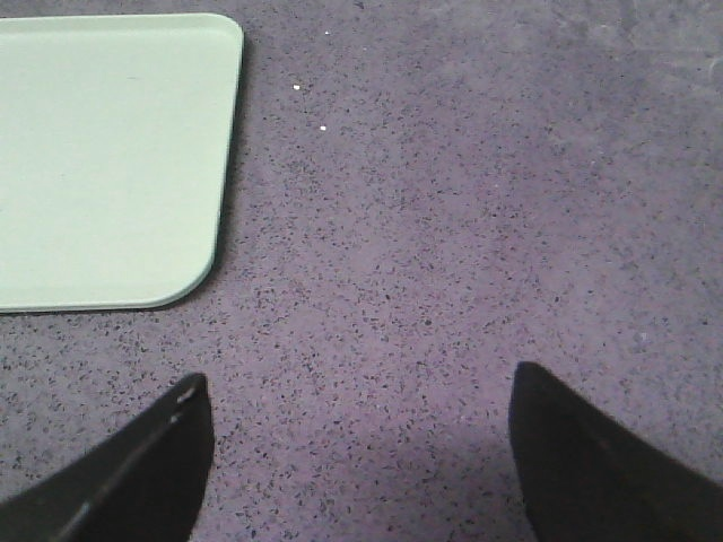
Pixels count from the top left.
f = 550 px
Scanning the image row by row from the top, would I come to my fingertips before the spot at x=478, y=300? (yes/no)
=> No.
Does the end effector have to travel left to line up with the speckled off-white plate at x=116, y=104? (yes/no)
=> Yes
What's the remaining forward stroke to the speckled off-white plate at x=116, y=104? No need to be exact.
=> 13 inches ahead.
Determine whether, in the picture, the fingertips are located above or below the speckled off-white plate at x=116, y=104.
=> In the picture, the fingertips are below the speckled off-white plate at x=116, y=104.
